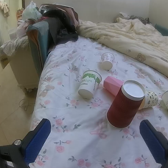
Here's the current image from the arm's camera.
What's the actual width across the green-printed cup seen at (89,84)?
(A) 0.02 m
(B) 0.03 m
(C) 0.06 m
(D) 0.10 m
C

What's the actual width across the small pink-print cup seen at (106,60)?
(A) 0.06 m
(B) 0.09 m
A

Report the longest visible dimension of the green-printed cup seen at (89,84).
(A) 0.05 m
(B) 0.10 m
(C) 0.20 m
(D) 0.40 m
B

For the floral bed sheet seen at (87,151) and the cartoon-print cup seen at (151,98), which is farther from the camera?
(A) the floral bed sheet
(B) the cartoon-print cup
B

The red ribbed paper cup seen at (124,107) or the green-printed cup seen at (89,84): which one is nearer the camera?
(A) the green-printed cup
(B) the red ribbed paper cup
B

Quick one: the small pink-print cup seen at (106,60) or the pink faceted cup seen at (112,85), which is farther out from the camera?
(A) the pink faceted cup
(B) the small pink-print cup
B

